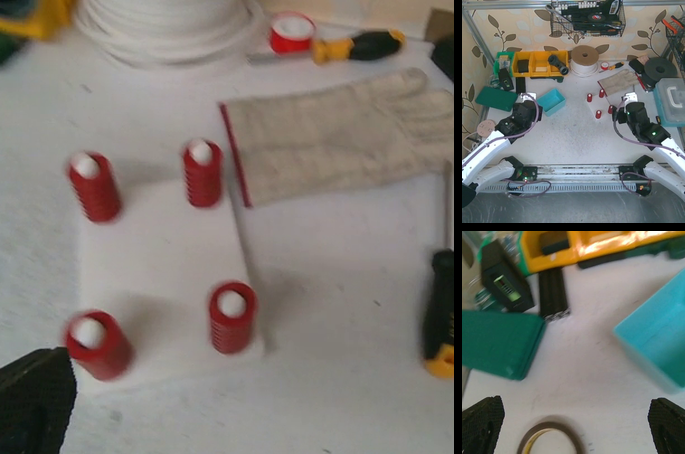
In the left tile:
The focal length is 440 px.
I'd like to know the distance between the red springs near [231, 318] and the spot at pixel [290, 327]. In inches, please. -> 3.2 in
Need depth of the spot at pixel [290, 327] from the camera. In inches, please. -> 12.6 in
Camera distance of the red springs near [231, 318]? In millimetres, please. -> 253 mm
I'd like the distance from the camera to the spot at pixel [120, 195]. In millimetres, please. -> 366 mm
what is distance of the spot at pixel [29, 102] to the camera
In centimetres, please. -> 44.1 cm
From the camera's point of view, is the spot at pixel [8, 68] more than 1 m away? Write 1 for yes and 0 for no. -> 0
